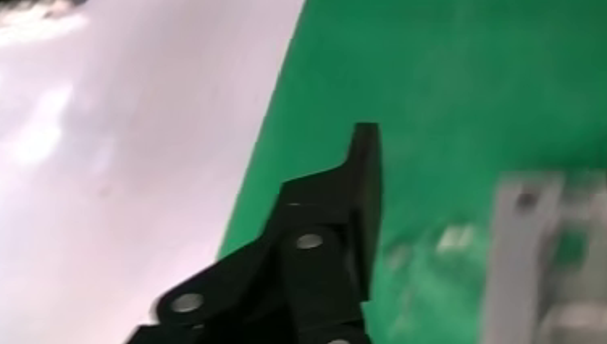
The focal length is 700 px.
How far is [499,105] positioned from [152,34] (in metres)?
0.34

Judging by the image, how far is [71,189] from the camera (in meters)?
0.53

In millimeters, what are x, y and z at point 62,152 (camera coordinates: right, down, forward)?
(-168, -15, 548)

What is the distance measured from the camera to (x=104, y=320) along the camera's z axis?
0.47m

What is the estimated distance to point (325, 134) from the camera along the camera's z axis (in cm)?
31.9

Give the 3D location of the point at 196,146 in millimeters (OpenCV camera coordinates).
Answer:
(-67, -18, 487)

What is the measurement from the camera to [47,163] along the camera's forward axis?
0.55 metres

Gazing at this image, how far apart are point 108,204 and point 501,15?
1.008ft

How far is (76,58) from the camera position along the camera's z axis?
586mm

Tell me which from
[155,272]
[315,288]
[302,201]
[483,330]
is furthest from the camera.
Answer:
[155,272]

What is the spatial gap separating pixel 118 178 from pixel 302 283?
41.6cm

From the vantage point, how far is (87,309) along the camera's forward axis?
1.560ft

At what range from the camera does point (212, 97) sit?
1.638 feet

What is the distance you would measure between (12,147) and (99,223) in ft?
0.41

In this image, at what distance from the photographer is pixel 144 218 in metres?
0.48

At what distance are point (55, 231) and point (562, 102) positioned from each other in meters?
0.37

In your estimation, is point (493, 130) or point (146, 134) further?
point (146, 134)

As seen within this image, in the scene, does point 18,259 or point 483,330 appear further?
point 18,259

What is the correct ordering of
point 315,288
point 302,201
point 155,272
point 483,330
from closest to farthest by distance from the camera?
point 315,288 < point 302,201 < point 483,330 < point 155,272

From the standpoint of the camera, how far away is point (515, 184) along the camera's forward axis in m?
0.26

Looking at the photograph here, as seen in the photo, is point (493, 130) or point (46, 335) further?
point (46, 335)

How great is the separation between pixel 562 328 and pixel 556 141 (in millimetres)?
74

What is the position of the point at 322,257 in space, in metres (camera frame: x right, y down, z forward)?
(0.004, 0.014, 0.118)
